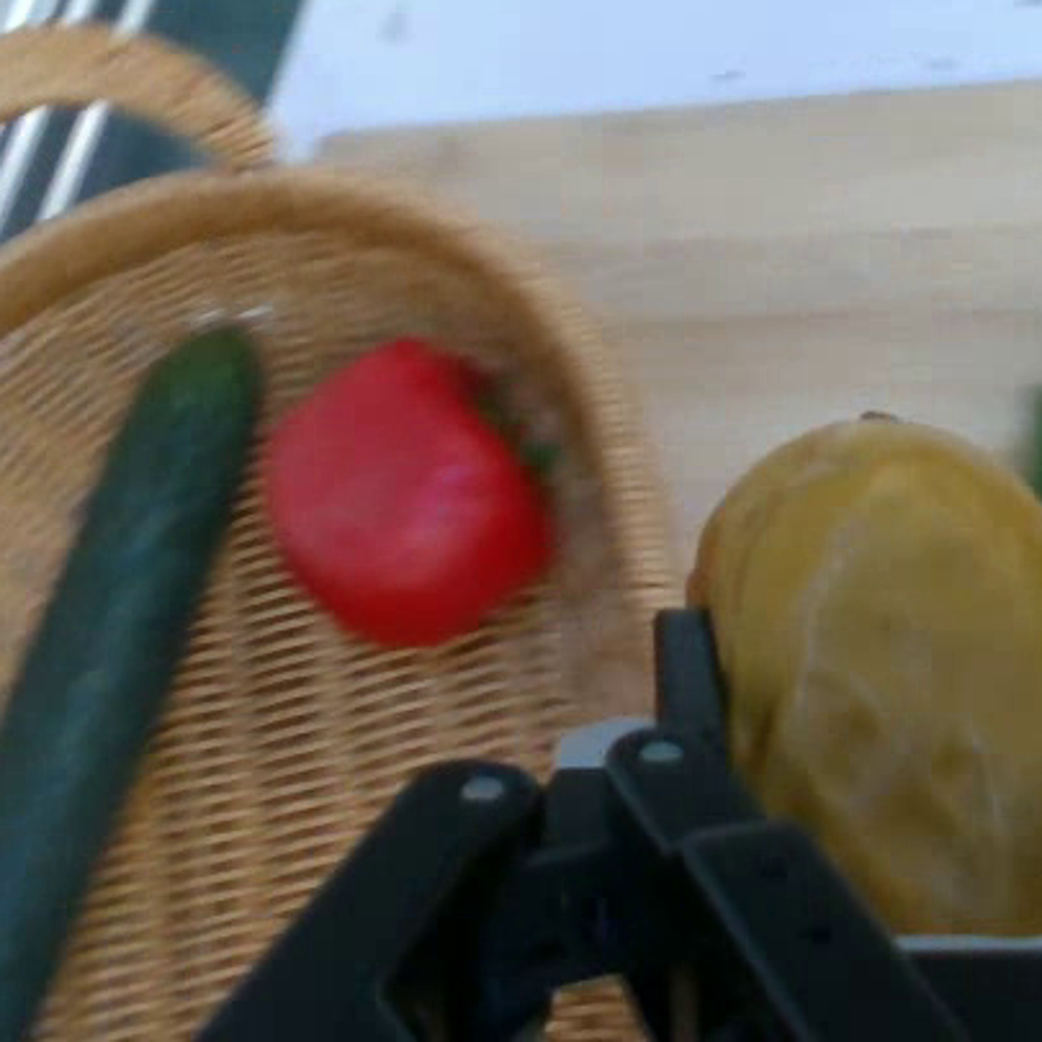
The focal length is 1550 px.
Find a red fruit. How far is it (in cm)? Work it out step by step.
Position in the image: (405, 490)
Edge pixels: (326, 380), (477, 626)
Span in the image = sqrt((477 - 326)**2 + (626 - 380)**2) = 289 px
True span ~ 7.2 cm
Distance from the camera = focal length * true span / span in the image = 1550 * 7.2 / 289 = 38.6 cm
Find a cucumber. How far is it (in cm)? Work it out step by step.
Position in the image: (75, 693)
Edge pixels: (19, 670), (155, 724)
Span in the image = sqrt((155 - 19)**2 + (724 - 670)**2) = 146 px
True span ~ 3.7 cm
Distance from the camera = focal length * true span / span in the image = 1550 * 3.7 / 146 = 39.3 cm
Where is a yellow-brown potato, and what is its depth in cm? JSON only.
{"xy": [912, 672], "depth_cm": 15.9}
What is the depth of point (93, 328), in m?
0.45
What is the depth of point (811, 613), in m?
0.16
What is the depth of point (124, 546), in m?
0.42
